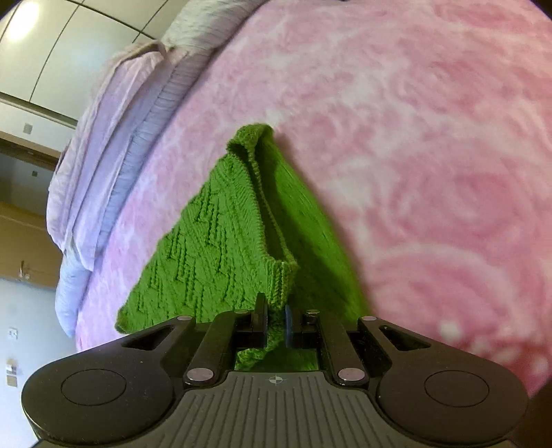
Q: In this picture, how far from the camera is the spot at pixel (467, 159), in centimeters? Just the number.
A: 14.9
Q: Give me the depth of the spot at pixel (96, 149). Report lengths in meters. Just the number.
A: 0.556
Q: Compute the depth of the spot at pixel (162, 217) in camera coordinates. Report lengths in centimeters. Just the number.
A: 48.6
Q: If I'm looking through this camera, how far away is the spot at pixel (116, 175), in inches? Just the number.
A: 24.5
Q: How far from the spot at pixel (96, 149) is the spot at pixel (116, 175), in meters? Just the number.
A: 0.101
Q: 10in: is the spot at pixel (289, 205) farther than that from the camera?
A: no
